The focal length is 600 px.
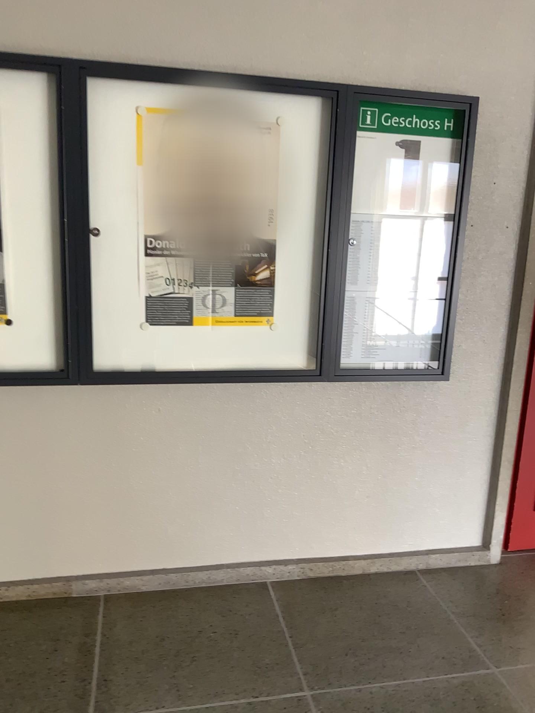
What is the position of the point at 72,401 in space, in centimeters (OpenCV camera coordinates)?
(-75, 18, 228)

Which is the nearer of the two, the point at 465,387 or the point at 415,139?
the point at 415,139

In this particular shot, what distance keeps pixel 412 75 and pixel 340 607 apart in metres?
2.10

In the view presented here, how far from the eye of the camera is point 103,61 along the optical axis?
2023 millimetres

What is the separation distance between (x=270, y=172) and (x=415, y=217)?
2.02 feet

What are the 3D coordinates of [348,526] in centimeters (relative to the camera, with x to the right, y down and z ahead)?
(35, 76, 263)

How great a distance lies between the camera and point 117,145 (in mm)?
2109

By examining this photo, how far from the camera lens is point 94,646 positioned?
2102 millimetres

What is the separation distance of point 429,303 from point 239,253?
0.83 metres

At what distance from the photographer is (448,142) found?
2.35 meters

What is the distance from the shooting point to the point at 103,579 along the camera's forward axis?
2420 mm

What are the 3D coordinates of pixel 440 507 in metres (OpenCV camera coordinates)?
(0.78, 0.69, 2.70)

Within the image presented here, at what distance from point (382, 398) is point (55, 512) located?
1.40 metres

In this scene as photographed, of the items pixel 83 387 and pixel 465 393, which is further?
pixel 465 393

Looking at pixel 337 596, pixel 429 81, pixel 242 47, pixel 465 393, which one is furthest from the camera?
pixel 465 393

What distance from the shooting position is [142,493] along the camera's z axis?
2.40 metres

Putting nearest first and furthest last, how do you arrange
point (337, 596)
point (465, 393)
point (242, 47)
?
point (242, 47) < point (337, 596) < point (465, 393)

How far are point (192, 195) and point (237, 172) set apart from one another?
187mm

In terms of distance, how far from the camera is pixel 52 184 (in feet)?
6.83

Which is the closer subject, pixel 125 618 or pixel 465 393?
pixel 125 618

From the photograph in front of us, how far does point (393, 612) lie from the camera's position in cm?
236

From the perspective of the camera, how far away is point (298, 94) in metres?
2.18

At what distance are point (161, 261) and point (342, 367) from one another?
2.75 feet
